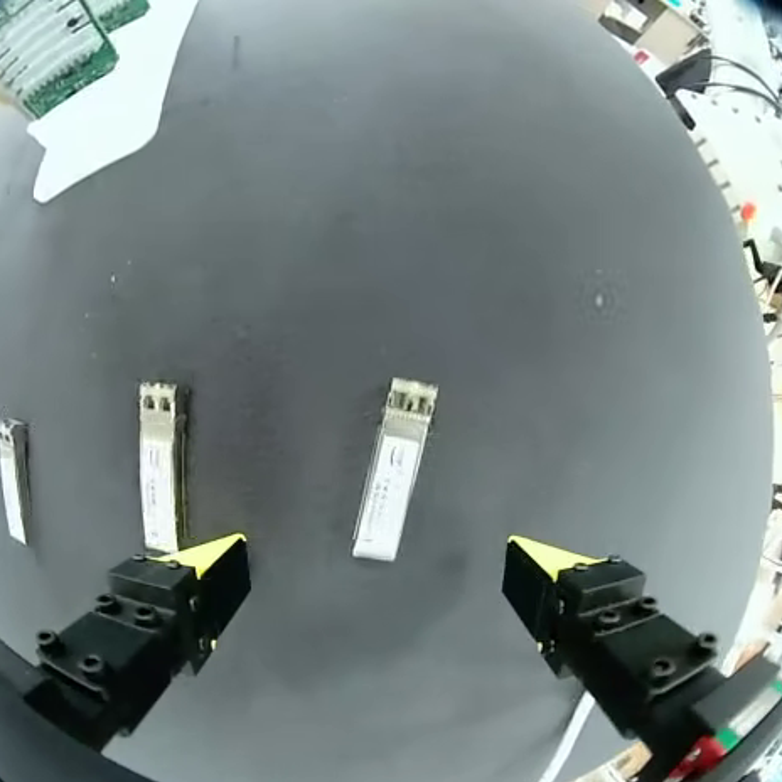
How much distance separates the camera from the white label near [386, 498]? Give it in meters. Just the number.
0.107

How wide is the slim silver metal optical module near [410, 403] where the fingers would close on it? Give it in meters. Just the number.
0.014

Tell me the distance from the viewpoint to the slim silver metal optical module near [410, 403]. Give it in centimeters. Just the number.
10.6

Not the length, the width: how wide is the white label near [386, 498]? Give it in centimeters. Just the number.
1.3

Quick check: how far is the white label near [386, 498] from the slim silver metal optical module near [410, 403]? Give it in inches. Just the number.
1.2

